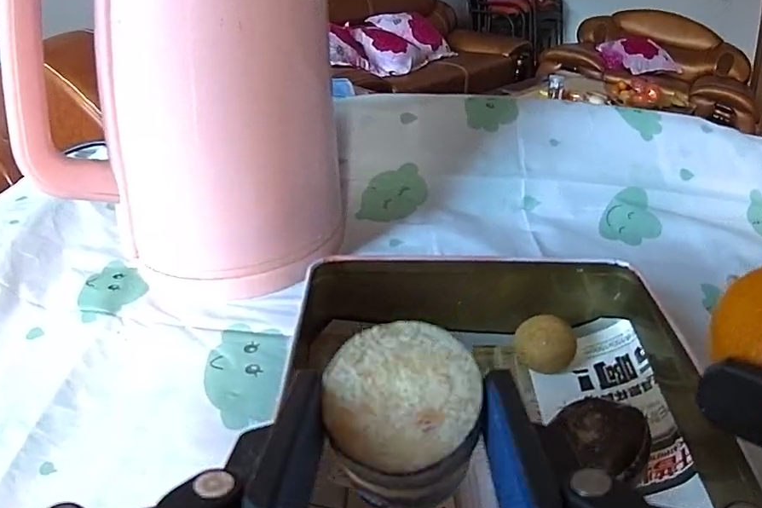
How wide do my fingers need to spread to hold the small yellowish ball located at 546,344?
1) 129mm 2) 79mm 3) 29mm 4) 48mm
3
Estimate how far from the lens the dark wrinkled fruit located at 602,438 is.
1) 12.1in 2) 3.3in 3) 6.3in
3
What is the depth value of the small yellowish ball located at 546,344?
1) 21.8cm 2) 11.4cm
1
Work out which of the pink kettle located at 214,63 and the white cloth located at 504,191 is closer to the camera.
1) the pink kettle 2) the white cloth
1
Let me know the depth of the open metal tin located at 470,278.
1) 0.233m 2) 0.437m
1
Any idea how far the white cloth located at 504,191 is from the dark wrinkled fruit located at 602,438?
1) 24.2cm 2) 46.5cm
1
